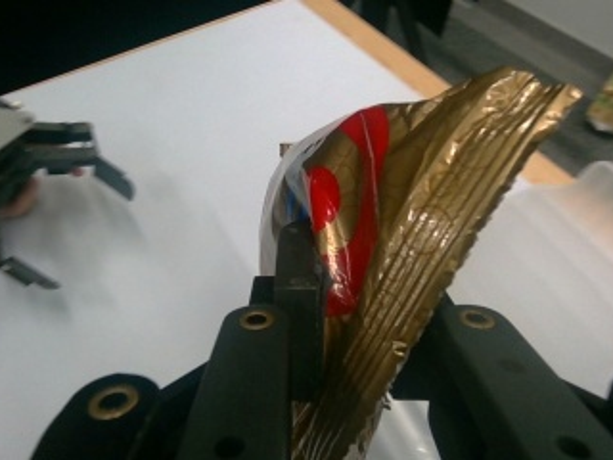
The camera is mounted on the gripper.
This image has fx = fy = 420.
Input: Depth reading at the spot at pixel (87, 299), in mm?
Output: approx. 350 mm
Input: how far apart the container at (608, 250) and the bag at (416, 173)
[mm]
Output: approx. 336 mm
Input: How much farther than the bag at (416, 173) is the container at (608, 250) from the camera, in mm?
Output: approx. 254 mm
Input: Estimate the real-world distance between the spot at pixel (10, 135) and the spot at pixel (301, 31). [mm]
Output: approx. 387 mm
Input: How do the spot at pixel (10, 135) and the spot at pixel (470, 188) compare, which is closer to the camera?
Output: the spot at pixel (470, 188)
